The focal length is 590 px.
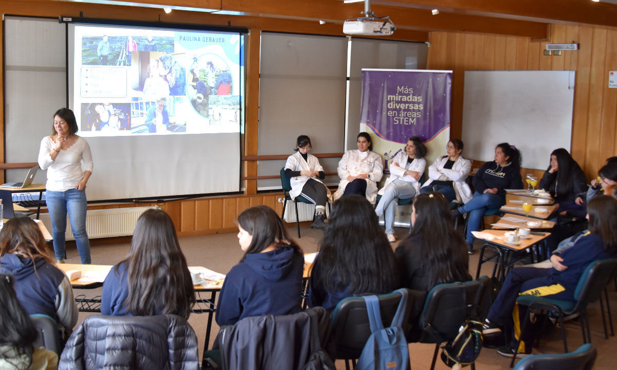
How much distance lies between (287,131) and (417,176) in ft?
5.50

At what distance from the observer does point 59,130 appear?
4988 millimetres

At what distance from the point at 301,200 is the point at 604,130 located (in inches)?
133

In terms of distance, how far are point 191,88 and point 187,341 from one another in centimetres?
455

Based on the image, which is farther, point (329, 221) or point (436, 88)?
point (436, 88)

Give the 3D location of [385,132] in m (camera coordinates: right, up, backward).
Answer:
(0.98, 0.67, -7.47)

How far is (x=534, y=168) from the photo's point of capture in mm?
6859

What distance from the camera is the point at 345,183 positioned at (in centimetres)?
717

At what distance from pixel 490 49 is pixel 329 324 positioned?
5.77 m

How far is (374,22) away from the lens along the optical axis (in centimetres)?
470

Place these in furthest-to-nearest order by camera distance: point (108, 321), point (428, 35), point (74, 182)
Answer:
1. point (428, 35)
2. point (74, 182)
3. point (108, 321)

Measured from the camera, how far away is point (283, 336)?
236 cm

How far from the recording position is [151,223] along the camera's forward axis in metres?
2.59

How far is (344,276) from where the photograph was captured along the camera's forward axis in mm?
2904

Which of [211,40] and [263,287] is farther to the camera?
[211,40]

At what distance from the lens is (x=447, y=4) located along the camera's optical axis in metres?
4.74

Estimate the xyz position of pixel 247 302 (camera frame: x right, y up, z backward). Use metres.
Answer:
(-0.27, -0.52, -2.58)

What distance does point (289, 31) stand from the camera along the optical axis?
7.09m

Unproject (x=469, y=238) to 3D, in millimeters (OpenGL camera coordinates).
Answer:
(1760, -586, -6445)

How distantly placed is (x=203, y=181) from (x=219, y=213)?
0.44 metres

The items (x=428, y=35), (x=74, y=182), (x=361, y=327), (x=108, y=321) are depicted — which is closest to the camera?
(x=108, y=321)

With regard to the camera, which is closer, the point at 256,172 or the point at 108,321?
the point at 108,321

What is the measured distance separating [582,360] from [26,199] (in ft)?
18.1
